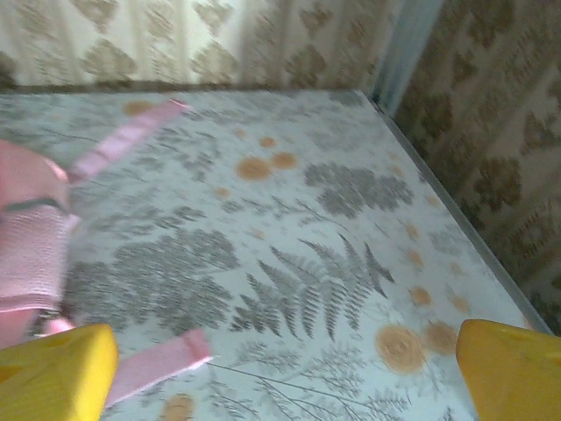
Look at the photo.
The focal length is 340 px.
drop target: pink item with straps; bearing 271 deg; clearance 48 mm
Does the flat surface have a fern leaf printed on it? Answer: Yes, there is a grey fern leaf in its printed pattern.
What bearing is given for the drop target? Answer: 271 degrees
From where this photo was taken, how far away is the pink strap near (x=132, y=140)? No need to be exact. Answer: about 39cm
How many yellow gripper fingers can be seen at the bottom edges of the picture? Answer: There are two yellow gripper fingers.
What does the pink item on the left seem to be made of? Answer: It seems to be made of fabric, with a mesh-like part.
